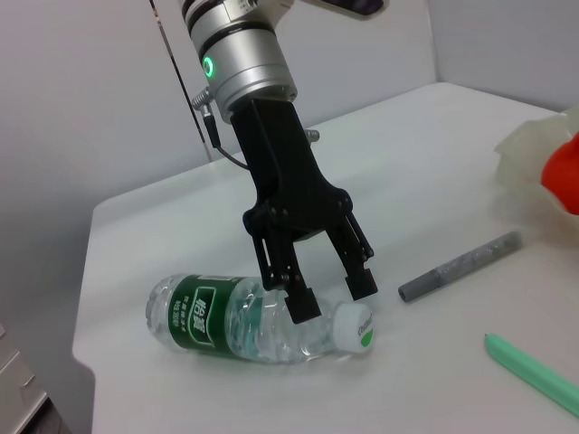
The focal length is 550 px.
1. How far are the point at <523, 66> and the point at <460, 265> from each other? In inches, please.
~15.8 inches
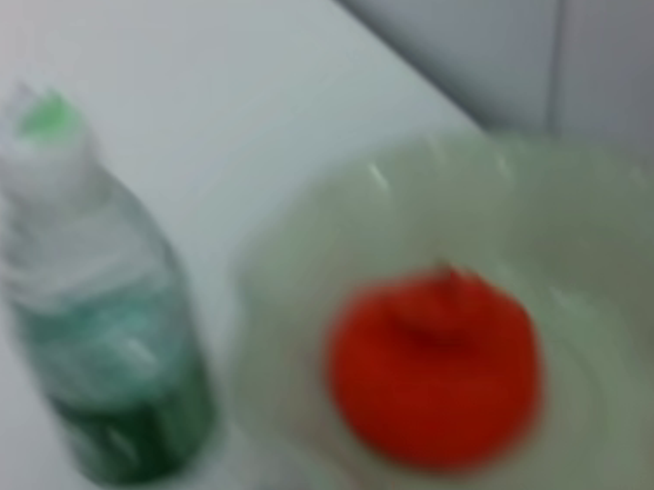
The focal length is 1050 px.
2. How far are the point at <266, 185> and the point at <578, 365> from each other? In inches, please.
~7.2 inches
